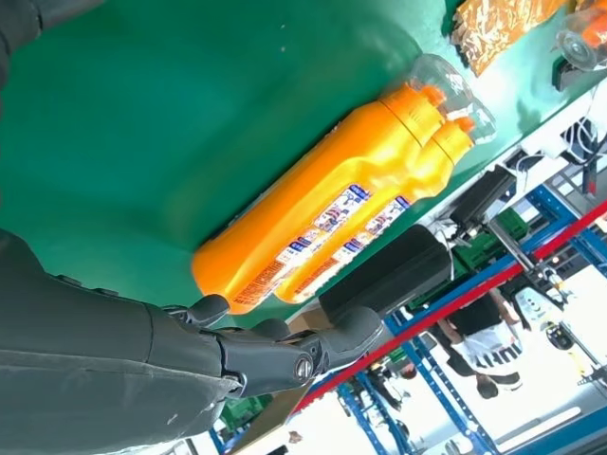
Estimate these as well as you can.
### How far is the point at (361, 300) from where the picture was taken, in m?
0.808 m

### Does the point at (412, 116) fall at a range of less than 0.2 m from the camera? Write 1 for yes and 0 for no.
0

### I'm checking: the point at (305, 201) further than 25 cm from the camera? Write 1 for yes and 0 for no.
1

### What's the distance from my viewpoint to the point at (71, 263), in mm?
322 mm

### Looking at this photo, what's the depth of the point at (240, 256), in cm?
36.9 cm

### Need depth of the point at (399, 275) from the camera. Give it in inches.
31.3 in

